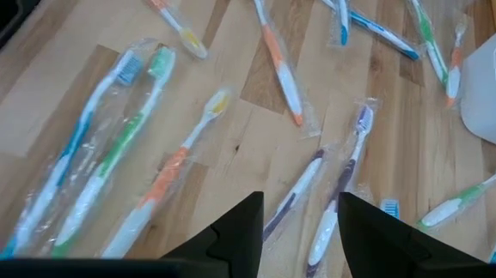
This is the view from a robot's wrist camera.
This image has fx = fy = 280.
If the orange-and-white toothbrush at (453, 80) were put where the blue-and-white toothbrush at (129, 67) is and the blue-and-white toothbrush at (129, 67) where the orange-and-white toothbrush at (453, 80) is, would the blue-and-white toothbrush at (129, 67) be moving toward the camera? Answer: no
To check whether a tray fits between them, you run a ruler from the blue-and-white toothbrush at (129, 67) toward the orange-and-white toothbrush at (453, 80). Which way in the picture does it point, left or right? Answer: right
If the arm swaps the places of the orange-and-white toothbrush at (453, 80) and the blue-and-white toothbrush at (129, 67), which way does the blue-and-white toothbrush at (129, 67) travel in the image, right or left? Answer: right
